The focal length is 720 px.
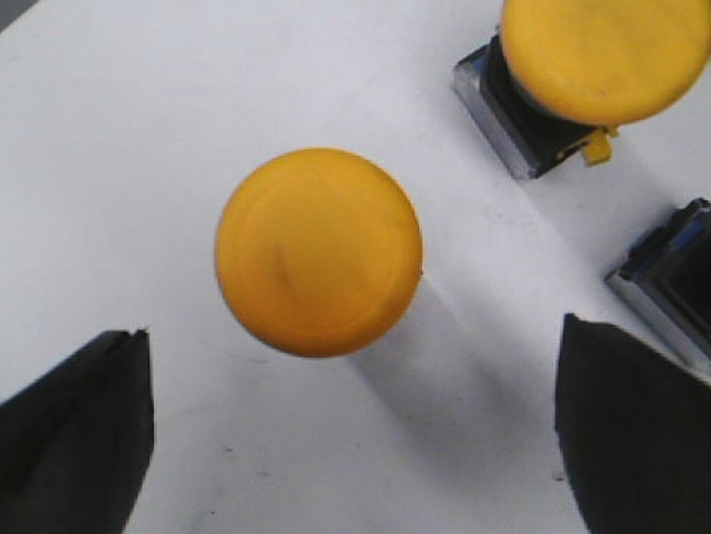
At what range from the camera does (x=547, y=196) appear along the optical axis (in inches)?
7.96

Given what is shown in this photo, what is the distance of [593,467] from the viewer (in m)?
0.109

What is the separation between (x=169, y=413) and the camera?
8.05 inches

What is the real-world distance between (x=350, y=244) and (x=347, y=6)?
104 mm

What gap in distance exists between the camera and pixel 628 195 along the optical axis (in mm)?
202

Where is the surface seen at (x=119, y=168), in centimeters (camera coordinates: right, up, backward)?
(-6.7, 2.8, -20.6)

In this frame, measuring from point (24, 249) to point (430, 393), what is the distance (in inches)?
4.74

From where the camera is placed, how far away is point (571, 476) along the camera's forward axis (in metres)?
0.116

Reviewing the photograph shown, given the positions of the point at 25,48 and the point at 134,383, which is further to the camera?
the point at 25,48

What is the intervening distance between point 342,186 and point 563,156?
0.227 ft

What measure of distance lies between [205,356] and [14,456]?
128 millimetres

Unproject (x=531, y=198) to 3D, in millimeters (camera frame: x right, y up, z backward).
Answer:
(49, 19, -202)

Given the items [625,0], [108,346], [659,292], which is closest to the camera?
[108,346]

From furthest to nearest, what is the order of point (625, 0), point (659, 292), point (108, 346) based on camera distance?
1. point (659, 292)
2. point (625, 0)
3. point (108, 346)

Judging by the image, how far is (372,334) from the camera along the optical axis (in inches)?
5.14

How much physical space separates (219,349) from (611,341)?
0.124 m

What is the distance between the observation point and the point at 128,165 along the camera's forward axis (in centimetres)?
20.6

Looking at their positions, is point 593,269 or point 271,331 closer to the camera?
point 271,331

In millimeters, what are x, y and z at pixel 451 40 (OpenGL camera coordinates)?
(27, 65, -204)

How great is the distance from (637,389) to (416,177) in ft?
0.381

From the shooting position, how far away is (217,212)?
0.205 metres

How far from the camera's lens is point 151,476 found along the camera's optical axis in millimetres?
204

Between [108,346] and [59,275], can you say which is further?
[59,275]
